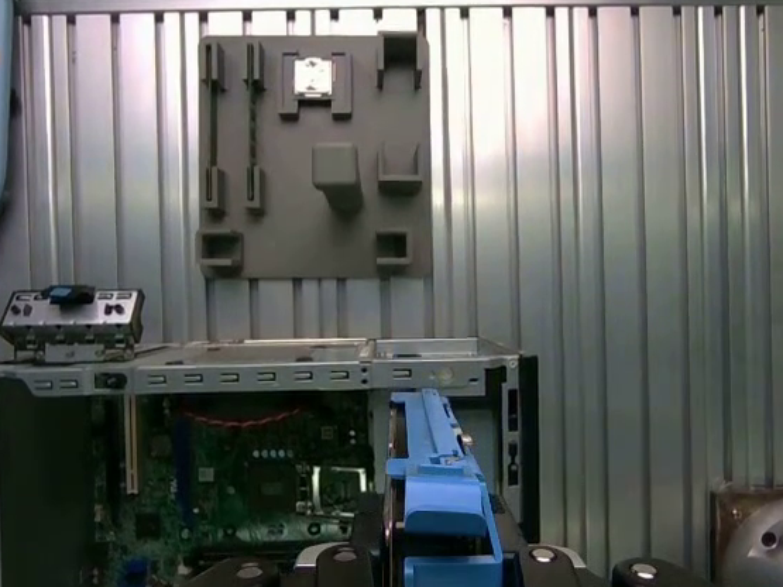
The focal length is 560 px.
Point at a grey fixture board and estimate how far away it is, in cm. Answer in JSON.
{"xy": [315, 151], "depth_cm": 36.3}
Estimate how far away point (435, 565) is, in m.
0.112
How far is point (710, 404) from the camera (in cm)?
51.7
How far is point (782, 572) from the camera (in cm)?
46.3
